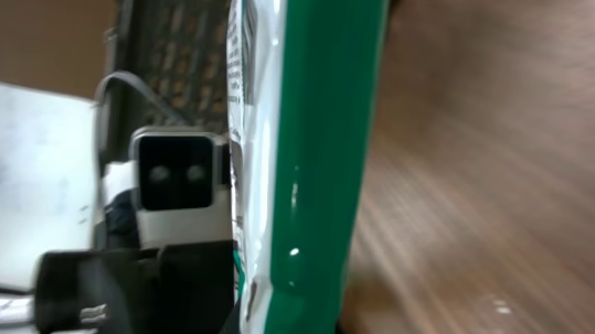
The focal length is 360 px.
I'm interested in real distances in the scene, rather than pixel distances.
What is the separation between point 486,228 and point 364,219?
143 mm

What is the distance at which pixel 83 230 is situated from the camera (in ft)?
8.315

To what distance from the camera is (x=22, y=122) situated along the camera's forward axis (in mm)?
2041

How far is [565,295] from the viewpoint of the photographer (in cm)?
24.4

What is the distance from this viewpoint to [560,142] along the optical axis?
0.842ft

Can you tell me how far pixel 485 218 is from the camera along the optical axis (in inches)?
11.64

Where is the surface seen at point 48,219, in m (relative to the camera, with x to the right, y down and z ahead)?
(-1.738, 0.369, 2.364)

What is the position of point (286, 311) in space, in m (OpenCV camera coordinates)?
(-0.002, 0.025, 0.061)

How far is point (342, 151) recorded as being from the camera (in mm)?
56

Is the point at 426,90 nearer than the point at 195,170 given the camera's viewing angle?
No

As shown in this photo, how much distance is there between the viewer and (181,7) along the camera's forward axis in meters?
0.323

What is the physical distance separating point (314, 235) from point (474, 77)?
31.2 cm

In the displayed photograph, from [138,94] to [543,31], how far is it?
1.122 ft

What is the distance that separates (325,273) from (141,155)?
0.156m

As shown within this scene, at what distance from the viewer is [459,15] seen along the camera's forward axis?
0.337 m

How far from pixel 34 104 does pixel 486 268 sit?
2.493 meters

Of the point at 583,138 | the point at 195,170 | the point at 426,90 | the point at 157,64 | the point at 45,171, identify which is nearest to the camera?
the point at 195,170

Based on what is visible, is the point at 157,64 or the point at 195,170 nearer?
the point at 195,170

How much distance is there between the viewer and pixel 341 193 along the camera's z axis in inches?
2.27

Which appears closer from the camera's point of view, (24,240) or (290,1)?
(290,1)

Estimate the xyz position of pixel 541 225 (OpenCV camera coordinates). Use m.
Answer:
(0.171, 0.041, 0.261)

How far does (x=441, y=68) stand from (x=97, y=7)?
2.276 ft

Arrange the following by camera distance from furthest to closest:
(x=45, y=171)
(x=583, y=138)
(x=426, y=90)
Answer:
(x=45, y=171) > (x=426, y=90) > (x=583, y=138)
